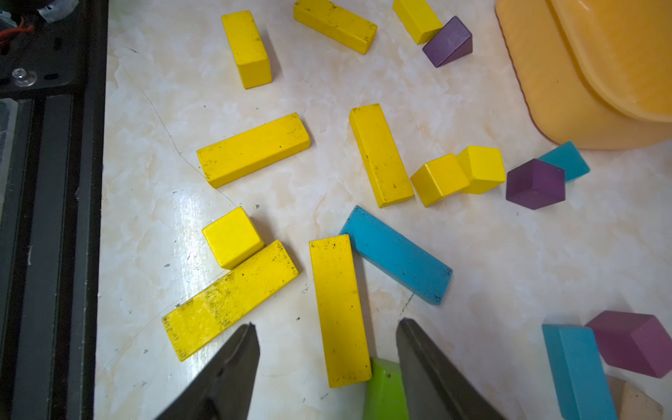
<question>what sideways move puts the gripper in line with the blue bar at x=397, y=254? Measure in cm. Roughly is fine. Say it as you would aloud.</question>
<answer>right by five centimetres</answer>
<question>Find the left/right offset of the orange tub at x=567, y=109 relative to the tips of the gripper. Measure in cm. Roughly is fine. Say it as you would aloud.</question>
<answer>right by twenty-two centimetres</answer>
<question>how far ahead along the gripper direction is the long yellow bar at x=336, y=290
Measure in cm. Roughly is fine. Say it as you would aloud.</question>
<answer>six centimetres</answer>
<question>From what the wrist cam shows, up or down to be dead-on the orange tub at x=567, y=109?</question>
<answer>up</answer>
